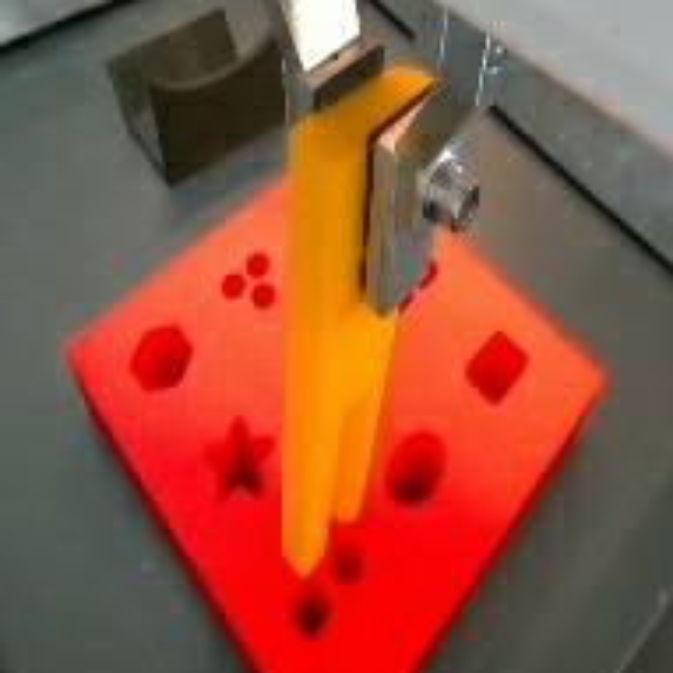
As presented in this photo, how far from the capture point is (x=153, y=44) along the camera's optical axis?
50.1 centimetres

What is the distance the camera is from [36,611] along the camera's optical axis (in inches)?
11.67

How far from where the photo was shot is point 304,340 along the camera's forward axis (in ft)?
0.49

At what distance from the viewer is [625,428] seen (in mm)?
370

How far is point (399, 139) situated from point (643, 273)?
397 millimetres

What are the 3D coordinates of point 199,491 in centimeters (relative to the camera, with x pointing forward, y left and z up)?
(28.2, 7.1, -6.0)

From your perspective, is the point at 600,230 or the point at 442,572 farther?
the point at 600,230

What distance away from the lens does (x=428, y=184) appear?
11.4 cm

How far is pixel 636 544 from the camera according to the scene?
33.1 centimetres

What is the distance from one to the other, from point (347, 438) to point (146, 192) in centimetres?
32.7

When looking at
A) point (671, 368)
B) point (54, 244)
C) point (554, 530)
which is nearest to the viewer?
point (554, 530)

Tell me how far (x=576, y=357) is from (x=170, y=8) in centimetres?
49.9

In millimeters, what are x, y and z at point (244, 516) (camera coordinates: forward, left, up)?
(276, 46, -68)

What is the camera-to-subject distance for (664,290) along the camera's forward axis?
0.43 metres

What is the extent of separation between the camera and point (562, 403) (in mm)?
318

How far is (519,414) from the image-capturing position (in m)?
0.31

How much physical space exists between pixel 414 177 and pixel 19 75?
0.55 m

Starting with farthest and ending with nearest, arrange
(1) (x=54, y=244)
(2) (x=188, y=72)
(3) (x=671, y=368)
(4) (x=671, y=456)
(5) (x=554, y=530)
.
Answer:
(2) (x=188, y=72) > (1) (x=54, y=244) > (3) (x=671, y=368) > (4) (x=671, y=456) > (5) (x=554, y=530)

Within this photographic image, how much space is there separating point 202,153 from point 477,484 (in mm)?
311

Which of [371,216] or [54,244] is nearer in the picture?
[371,216]

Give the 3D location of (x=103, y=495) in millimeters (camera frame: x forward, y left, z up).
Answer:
(331, 142, -73)

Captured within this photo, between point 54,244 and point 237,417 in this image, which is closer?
point 237,417

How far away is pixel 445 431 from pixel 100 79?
0.43 metres
